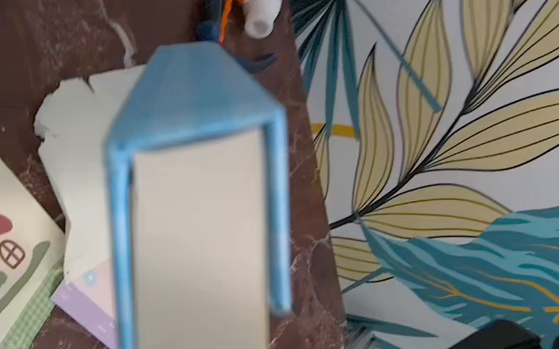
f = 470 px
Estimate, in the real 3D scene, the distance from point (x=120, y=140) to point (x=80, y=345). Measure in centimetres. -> about 31.3 cm
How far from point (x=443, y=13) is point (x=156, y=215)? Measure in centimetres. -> about 63.9 cm
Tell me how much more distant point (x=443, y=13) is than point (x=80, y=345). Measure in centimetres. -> about 31.8 cm
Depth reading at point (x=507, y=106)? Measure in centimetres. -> about 63.3 cm
